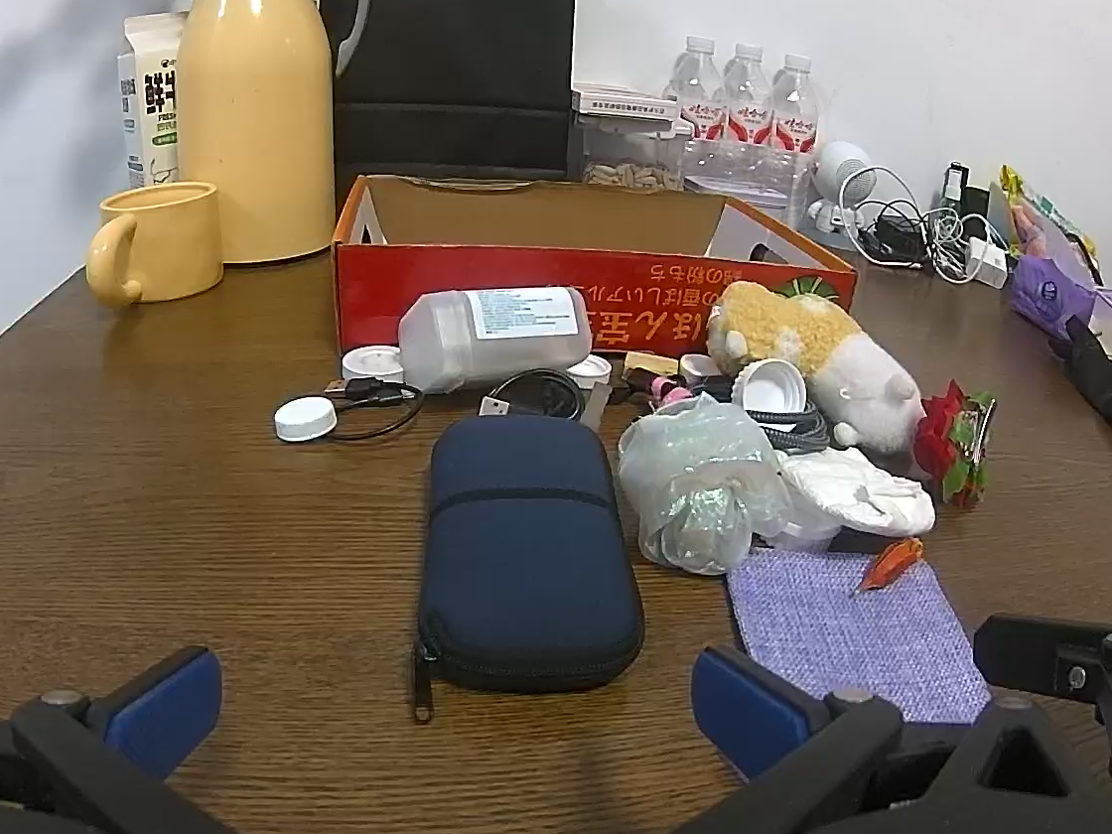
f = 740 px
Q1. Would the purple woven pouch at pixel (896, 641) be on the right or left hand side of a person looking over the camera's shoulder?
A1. Right.

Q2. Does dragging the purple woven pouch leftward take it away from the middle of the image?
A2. No.

